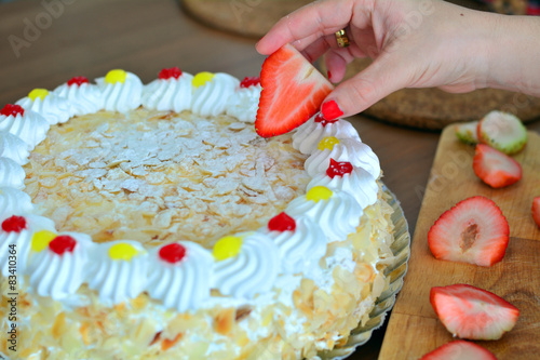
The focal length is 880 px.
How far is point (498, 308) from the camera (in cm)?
48.5
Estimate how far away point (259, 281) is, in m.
0.443
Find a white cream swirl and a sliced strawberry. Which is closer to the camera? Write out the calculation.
White cream swirl: at (329, 214), depth ≈ 47.7 cm
Sliced strawberry: at (288, 92), depth ≈ 52.9 cm
Depths: 47.7 < 52.9
Closer: white cream swirl
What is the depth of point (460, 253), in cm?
54.0
